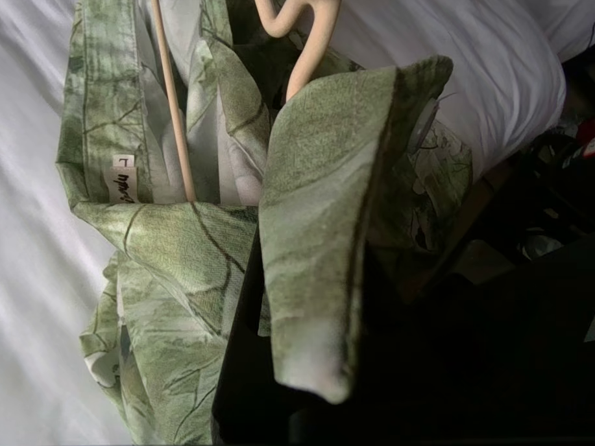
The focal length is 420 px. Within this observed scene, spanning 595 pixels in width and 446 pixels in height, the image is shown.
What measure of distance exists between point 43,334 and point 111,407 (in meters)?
0.068

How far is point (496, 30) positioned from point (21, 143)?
21.57 inches

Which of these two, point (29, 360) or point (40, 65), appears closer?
point (29, 360)

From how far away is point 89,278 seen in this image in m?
0.286

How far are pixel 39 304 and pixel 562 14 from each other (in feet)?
4.034

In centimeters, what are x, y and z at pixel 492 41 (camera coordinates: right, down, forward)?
(24.0, -22.5, 53.6)

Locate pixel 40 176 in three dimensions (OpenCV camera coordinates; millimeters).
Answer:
(-187, -34, 289)

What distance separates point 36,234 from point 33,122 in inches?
3.40

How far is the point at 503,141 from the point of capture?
52.7cm

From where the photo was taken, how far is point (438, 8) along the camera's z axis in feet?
1.663

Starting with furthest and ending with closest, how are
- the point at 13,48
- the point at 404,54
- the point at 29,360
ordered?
the point at 404,54 > the point at 13,48 > the point at 29,360

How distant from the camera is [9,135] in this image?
287 mm

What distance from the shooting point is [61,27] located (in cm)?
32.5

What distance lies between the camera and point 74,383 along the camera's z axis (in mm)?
267

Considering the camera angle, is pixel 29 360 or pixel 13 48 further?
pixel 13 48

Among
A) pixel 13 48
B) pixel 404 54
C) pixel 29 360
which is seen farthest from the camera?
pixel 404 54

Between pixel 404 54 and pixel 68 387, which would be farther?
pixel 404 54

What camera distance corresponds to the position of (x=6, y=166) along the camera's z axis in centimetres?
28.2

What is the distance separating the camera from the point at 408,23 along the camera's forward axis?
48.4 centimetres

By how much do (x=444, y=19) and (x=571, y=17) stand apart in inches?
29.16

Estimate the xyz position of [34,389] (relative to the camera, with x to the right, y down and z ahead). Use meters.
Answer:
(-0.171, 0.109, 0.256)

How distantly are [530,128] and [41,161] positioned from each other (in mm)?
580

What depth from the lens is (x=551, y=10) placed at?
1035 mm
